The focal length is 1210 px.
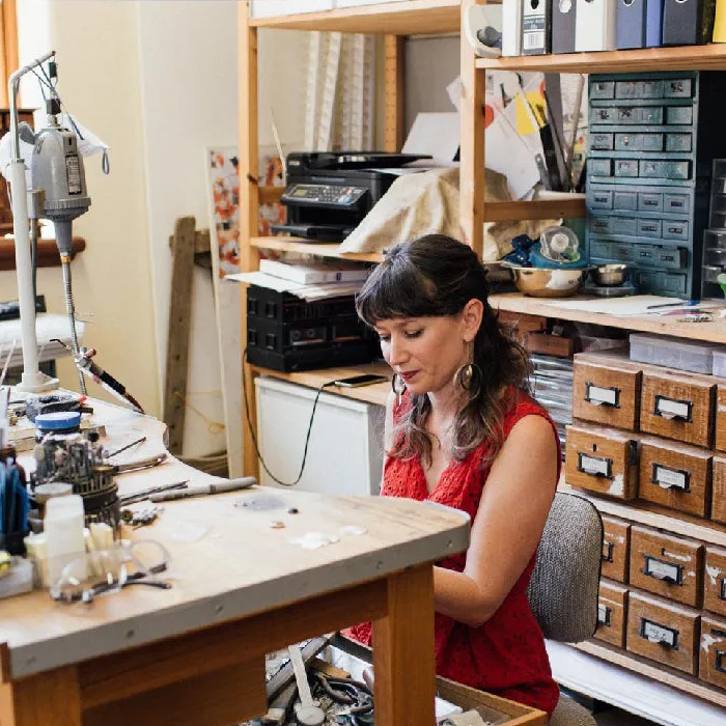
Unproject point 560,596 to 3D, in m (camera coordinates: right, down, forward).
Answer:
(0.30, 0.36, 1.85)

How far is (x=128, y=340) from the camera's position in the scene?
399 cm

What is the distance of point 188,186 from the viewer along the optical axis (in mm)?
3988

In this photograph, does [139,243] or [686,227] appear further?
[139,243]

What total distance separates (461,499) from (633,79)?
1.37 m

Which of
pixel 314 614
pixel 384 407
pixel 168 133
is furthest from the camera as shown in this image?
pixel 168 133

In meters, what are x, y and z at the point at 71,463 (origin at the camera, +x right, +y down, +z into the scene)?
(-0.34, 0.12, 1.43)

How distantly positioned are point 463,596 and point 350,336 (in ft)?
6.46

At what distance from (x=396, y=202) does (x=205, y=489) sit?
1685 mm

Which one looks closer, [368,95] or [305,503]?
[305,503]

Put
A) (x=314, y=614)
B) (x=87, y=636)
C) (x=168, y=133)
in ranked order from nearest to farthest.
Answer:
(x=87, y=636)
(x=314, y=614)
(x=168, y=133)

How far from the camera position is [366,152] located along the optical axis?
3.52 meters

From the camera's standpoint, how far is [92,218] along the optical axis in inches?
152

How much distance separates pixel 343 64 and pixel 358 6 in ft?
3.12

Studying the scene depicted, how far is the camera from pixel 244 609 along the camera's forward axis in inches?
46.9

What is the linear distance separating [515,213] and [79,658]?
2.06 metres

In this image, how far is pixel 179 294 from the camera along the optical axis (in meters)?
3.99

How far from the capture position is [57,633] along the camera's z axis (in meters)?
1.09

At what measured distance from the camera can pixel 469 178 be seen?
2.85m

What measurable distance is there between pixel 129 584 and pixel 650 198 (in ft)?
6.28

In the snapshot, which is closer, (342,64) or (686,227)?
(686,227)

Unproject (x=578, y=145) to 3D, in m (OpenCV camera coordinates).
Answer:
(0.58, -0.58, 3.28)

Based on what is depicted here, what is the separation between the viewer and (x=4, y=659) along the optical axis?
1.05 meters
